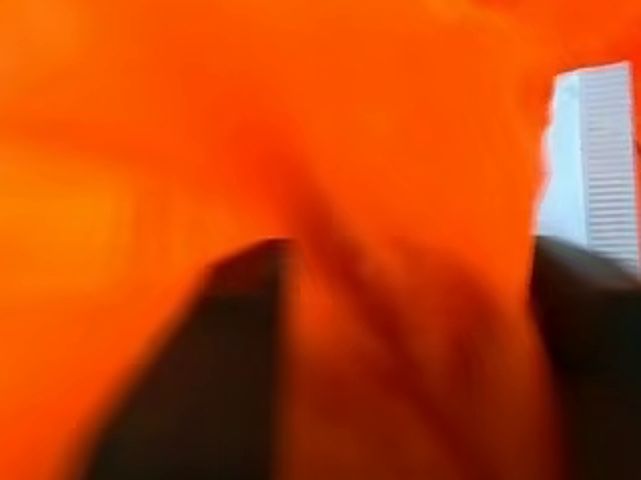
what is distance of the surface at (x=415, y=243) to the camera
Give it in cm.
The surface at (x=415, y=243) sits about 9.8 cm away.
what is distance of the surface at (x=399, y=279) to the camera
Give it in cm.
The surface at (x=399, y=279) sits about 9.7 cm away.
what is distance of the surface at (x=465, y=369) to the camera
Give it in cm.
The surface at (x=465, y=369) sits about 9.1 cm away.
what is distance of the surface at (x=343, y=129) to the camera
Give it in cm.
The surface at (x=343, y=129) sits about 10.6 cm away.
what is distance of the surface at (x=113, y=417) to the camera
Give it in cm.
The surface at (x=113, y=417) sits about 7.1 cm away.
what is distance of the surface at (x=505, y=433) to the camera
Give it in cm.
The surface at (x=505, y=433) sits about 8.7 cm away.
